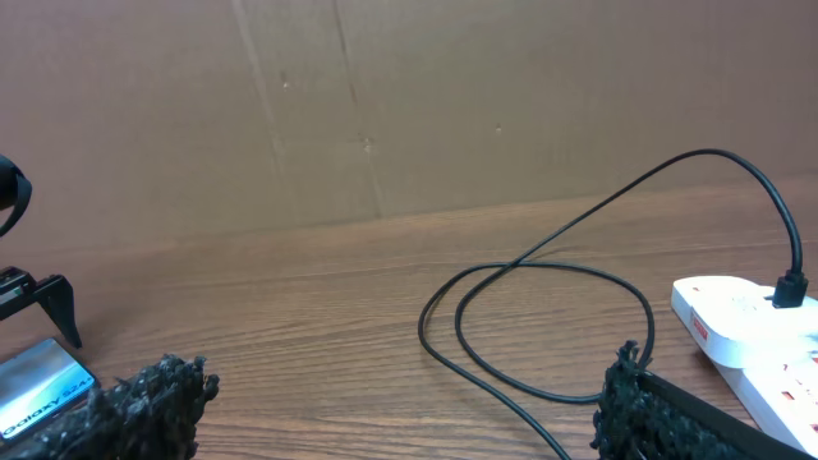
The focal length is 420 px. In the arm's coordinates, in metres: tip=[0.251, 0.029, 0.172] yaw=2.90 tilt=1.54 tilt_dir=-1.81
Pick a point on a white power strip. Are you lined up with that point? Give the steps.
White power strip: at (757, 337)
Where the gripper would land, going straight down: below the image
Offset right in the image ≈ 0.194 m
Offset up in the image ≈ 0.127 m
Image right, in the arm's axes = (cos(yaw), sin(yaw)) = (cos(2.90), sin(2.90)) = (-0.971, 0.239)
Image up, in the arm's axes = (-sin(yaw), cos(yaw)) = (-0.239, -0.971)
Move = offset right * image right + offset up * image up = 0.194 * (-0.971, 0.239) + 0.127 * (-0.239, -0.971) = (-0.219, -0.077) m
Goal = tip + move = (0.251, 0.029) + (-0.219, -0.077) = (0.032, -0.048) m
Distance to move = sqrt((-0.219)^2 + (-0.077)^2) = 0.232 m
Lined up (within 0.02 m)? 0.232 >= 0.02, so no
